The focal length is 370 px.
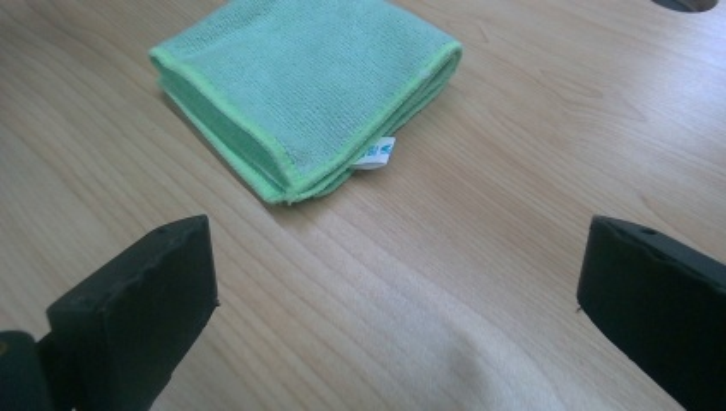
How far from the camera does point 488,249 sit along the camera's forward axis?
166 mm

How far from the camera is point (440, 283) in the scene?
0.159 m

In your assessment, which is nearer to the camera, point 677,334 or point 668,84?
point 677,334

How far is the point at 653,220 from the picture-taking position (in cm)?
17.2

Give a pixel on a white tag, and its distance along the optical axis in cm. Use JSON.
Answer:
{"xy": [377, 153], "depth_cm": 17.7}

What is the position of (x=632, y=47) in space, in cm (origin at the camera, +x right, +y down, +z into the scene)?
(16.9, -9.9, 23.0)

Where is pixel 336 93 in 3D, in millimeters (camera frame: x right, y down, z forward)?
(-13, -54, 181)

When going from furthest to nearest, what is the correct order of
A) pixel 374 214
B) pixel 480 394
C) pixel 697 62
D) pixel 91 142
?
1. pixel 697 62
2. pixel 91 142
3. pixel 374 214
4. pixel 480 394

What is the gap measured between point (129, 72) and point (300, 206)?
0.476 feet

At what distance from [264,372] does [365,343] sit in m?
0.040

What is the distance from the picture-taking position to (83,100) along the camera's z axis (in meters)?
0.213

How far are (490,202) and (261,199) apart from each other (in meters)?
0.110

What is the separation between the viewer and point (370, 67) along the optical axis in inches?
7.44

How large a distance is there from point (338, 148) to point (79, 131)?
0.479ft

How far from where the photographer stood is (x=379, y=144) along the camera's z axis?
0.591 feet

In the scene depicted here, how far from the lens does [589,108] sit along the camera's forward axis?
0.206 metres

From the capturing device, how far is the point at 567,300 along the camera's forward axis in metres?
0.155

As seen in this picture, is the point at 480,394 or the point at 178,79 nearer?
the point at 480,394
